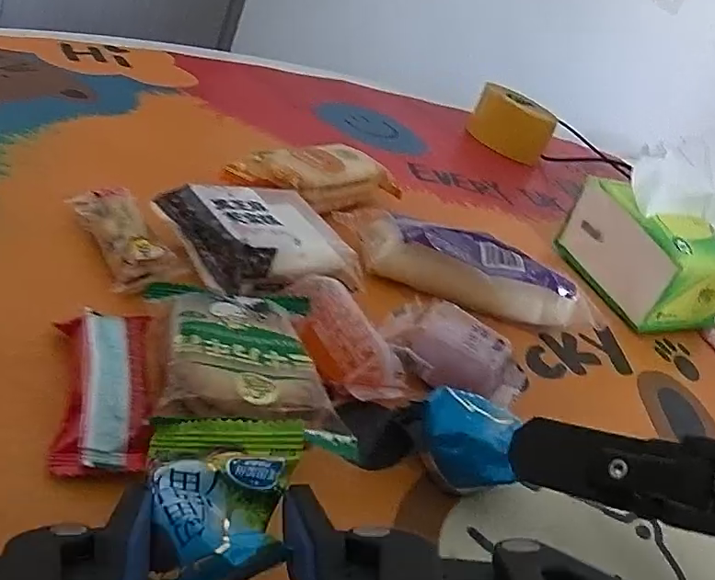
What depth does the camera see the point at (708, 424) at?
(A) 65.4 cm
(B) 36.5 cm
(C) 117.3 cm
(B) 36.5 cm
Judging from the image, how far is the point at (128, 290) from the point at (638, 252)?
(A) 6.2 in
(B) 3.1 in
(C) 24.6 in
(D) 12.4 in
(D) 12.4 in
